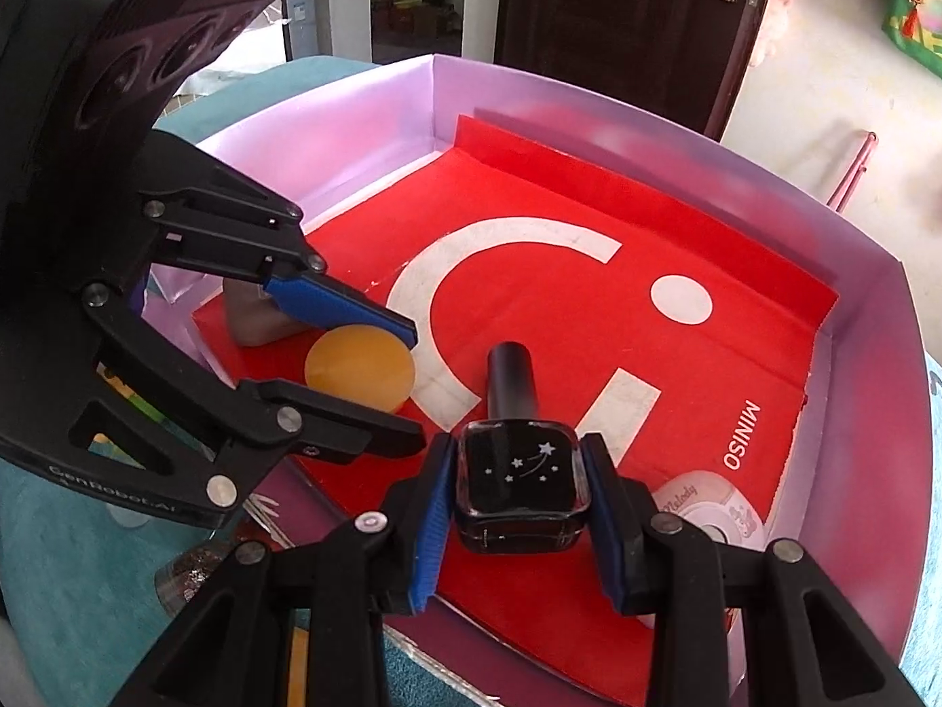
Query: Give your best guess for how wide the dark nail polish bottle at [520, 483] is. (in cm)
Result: 3.2
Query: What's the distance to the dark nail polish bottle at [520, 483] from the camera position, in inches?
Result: 3.9
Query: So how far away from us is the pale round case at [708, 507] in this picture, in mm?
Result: 105
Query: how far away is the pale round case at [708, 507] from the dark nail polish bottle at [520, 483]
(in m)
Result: 0.056
